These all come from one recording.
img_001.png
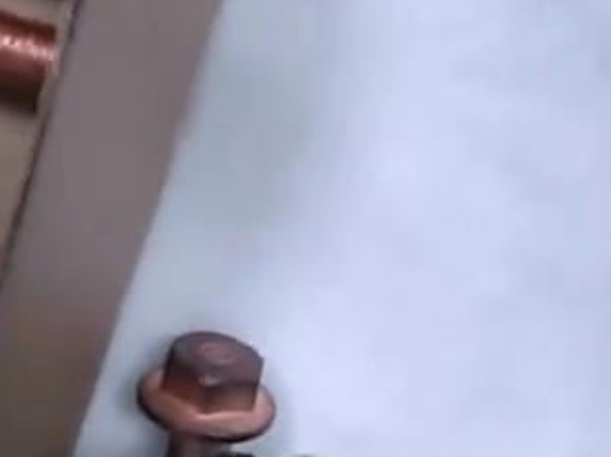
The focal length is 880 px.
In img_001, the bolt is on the left.
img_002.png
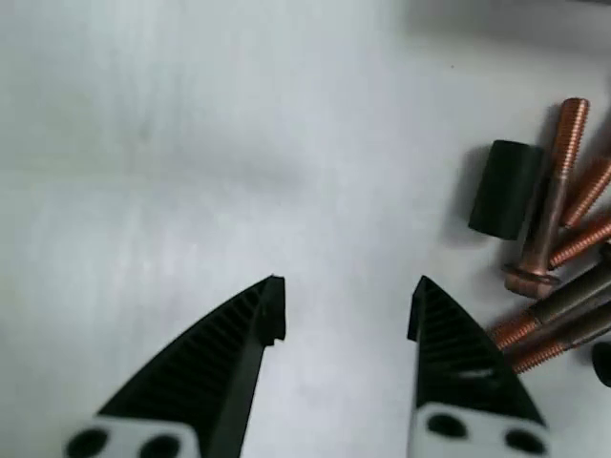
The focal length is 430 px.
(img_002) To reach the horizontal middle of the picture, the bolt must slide left.
